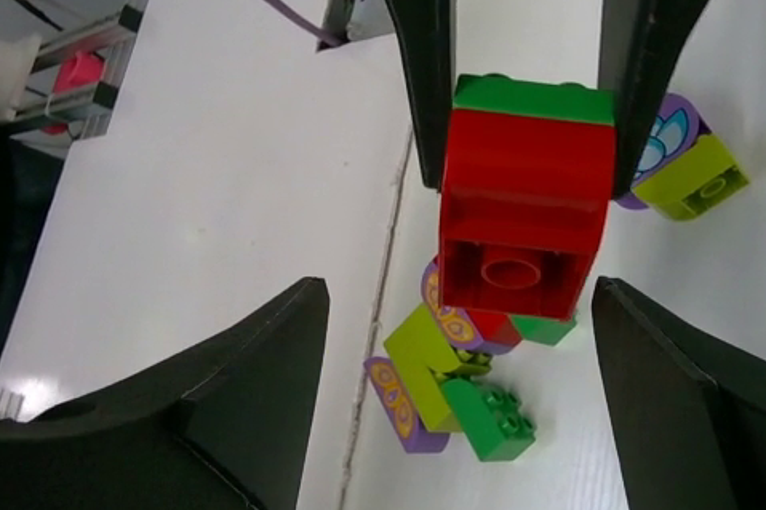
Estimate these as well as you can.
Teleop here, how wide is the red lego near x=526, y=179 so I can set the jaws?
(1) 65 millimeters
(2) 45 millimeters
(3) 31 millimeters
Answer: 3
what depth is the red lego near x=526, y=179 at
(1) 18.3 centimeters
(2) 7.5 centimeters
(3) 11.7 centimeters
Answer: 3
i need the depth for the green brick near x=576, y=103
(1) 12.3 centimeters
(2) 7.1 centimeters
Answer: 1
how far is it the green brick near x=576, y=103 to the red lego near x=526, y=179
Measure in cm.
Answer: 1.9 centimeters
